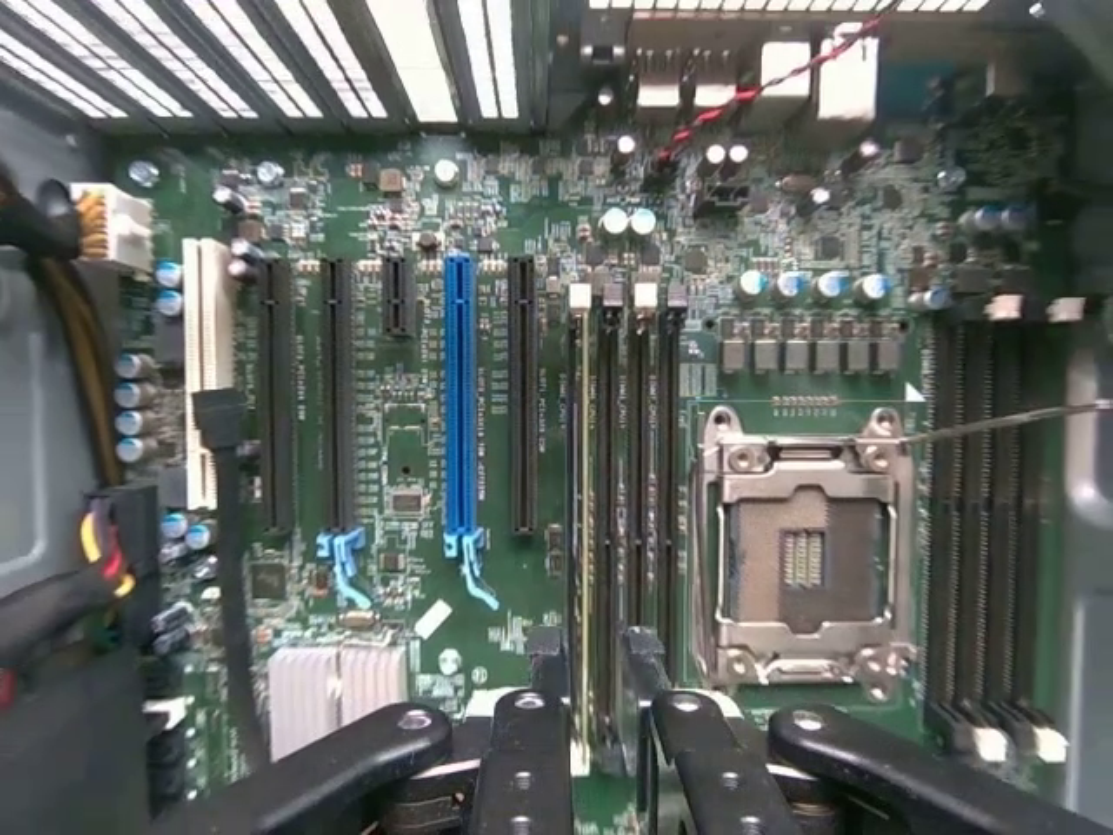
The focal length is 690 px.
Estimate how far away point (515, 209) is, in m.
0.23
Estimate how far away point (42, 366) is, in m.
0.20
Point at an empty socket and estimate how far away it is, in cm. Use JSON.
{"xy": [802, 557], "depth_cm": 23.2}
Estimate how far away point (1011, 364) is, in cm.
23.2
